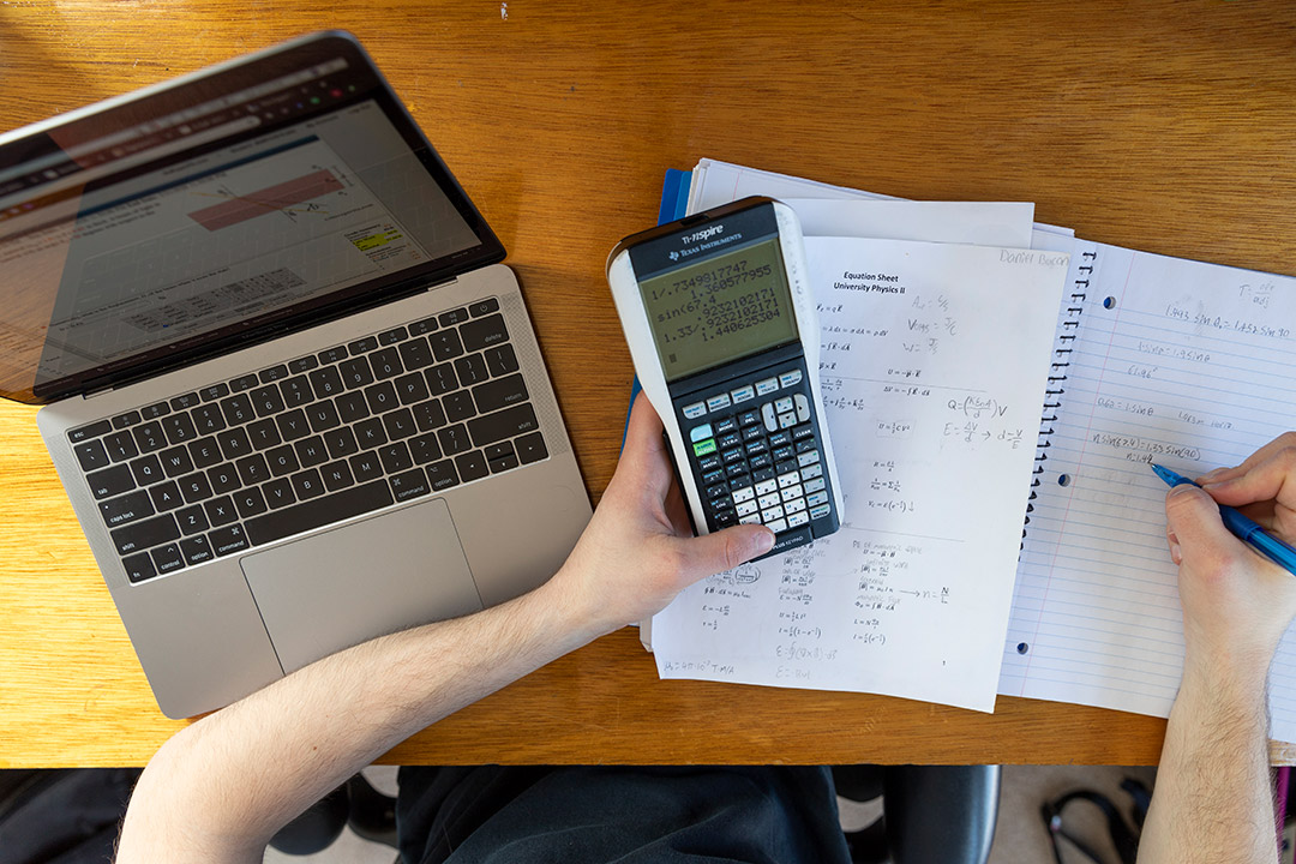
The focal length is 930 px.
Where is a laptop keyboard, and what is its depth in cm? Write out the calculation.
Position in the image: (310, 442)
Edges: (100, 504), (520, 379)
Span in pixels = √((520 - 100)² + (504 - 379)²) = 438 px
True span ≈ 26.6 cm
Distance = focal length × true span / span in pixels = 930 × 26.6 / 438 = 56.5 cm
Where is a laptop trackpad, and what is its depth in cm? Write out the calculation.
Position in the image: (361, 582)
Edges: (261, 610), (463, 553)
Span in pixels = √((463 - 261)² + (610 - 553)²) = 210 px
True span ≈ 13.1 cm
Distance = focal length × true span / span in pixels = 930 × 13.1 / 210 = 58.0 cm
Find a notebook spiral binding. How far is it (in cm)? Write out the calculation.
Position in the image: (1057, 375)
Edges: (1024, 543), (1091, 250)
Span in pixels = √((1091 - 1024)² + (543 - 250)²) = 301 px
True span ≈ 18.2 cm
Distance = focal length × true span / span in pixels = 930 × 18.2 / 301 = 56.2 cm
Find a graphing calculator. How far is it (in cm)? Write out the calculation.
Position in the image: (732, 367)
Edges: (691, 216), (784, 551)
Span in pixels = √((784 - 691)² + (551 - 216)²) = 348 px
True span ≈ 19.5 cm
Distance = focal length × true span / span in pixels = 930 × 19.5 / 348 = 52.1 cm
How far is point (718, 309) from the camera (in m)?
0.516
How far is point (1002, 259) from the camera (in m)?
0.554
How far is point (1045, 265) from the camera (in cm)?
55.3
